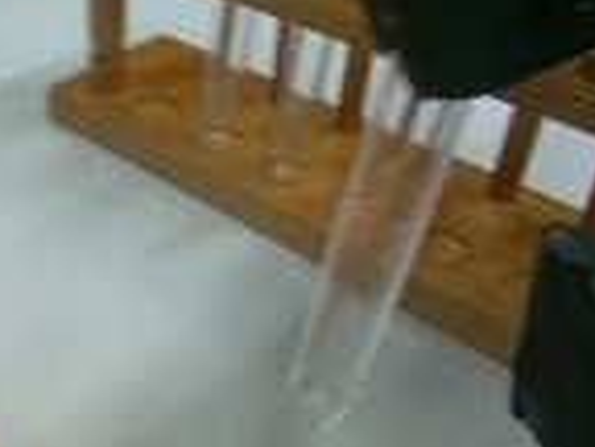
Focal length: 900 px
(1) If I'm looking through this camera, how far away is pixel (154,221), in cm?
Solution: 30.9
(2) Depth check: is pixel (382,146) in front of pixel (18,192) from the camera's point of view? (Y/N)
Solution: Y
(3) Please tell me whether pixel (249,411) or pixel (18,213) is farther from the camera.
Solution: pixel (18,213)
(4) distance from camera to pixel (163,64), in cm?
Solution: 36.7
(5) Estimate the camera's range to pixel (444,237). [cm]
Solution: 29.5
